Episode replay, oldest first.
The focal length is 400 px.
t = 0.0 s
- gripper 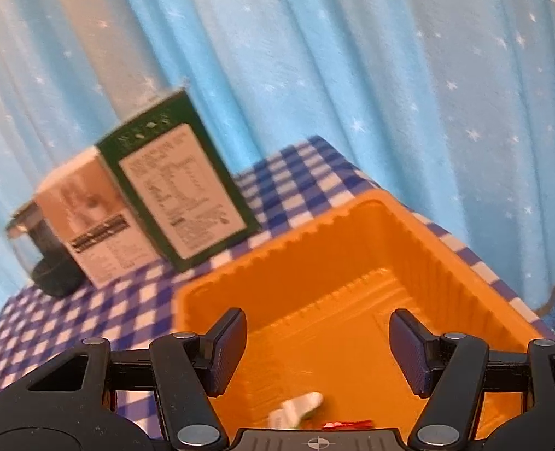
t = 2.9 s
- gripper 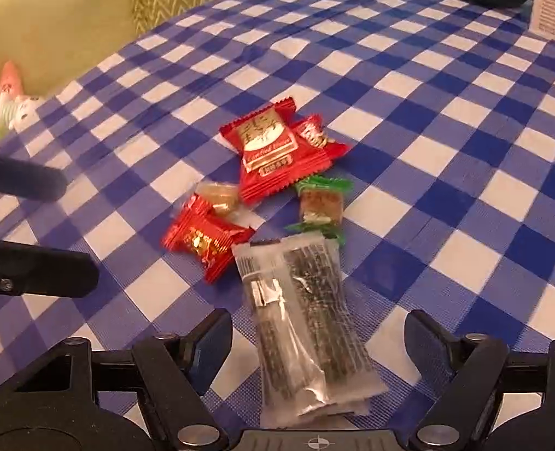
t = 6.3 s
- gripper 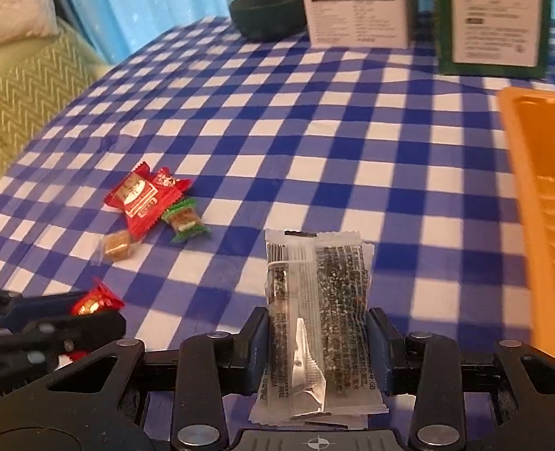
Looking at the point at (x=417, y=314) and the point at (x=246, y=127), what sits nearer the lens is the point at (x=417, y=314).
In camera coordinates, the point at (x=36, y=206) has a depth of 0.392 m.
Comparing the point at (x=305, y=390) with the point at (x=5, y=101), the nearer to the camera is the point at (x=305, y=390).
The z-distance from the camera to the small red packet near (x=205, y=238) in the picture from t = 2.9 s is 0.200 m.
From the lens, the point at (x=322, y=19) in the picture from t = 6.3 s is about 0.486 m away.
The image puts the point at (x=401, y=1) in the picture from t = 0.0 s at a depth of 0.627 m.
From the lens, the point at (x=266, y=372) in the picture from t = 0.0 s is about 0.333 m away.
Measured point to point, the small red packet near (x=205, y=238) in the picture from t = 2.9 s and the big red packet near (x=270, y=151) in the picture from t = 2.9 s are 0.060 m apart.
